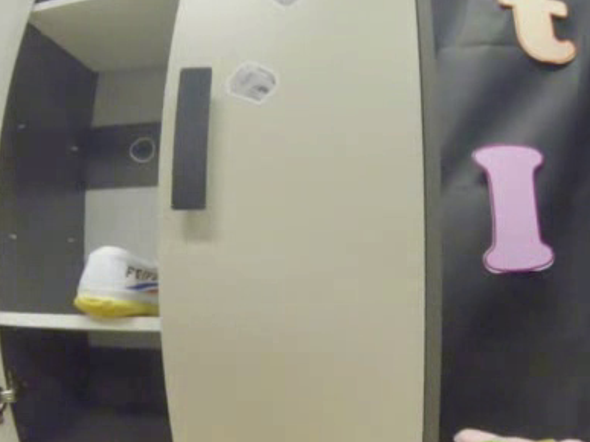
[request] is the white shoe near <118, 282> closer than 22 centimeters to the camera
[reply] nope
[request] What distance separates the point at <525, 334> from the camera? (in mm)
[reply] 929 millimeters
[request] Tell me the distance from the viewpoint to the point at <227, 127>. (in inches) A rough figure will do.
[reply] 18 inches
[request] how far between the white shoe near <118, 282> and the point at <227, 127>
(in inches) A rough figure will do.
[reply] 8 inches
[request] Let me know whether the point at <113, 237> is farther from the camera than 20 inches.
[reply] yep
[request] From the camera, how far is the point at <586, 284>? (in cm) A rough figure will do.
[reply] 93 centimeters
